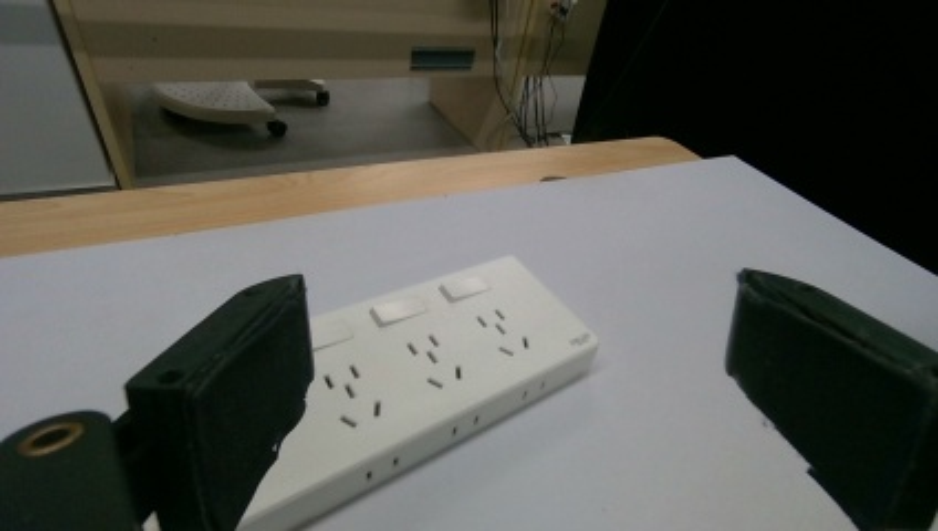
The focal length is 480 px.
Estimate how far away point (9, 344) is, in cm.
24.1
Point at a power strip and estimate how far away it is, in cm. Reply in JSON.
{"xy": [443, 377], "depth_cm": 23.5}
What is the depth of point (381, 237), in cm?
35.3
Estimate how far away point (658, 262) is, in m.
0.386
